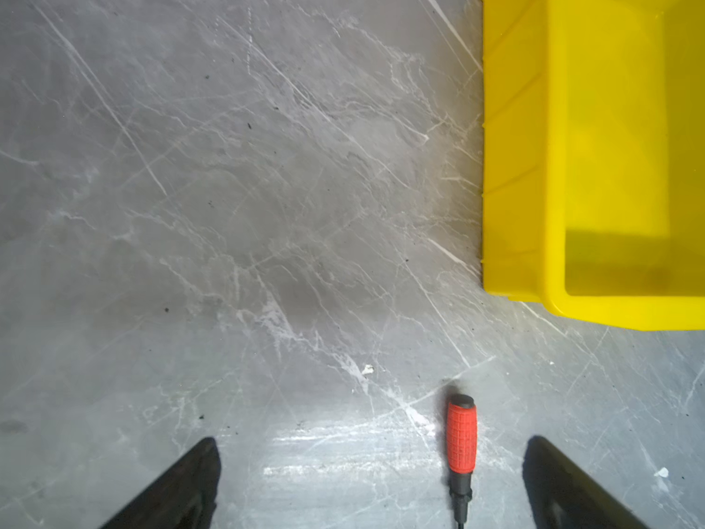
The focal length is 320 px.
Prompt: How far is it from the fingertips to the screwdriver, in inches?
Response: 4.9

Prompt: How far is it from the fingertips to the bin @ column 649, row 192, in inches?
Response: 11.8

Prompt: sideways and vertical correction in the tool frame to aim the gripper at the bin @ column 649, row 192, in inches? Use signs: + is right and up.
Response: 8.9, 1.2

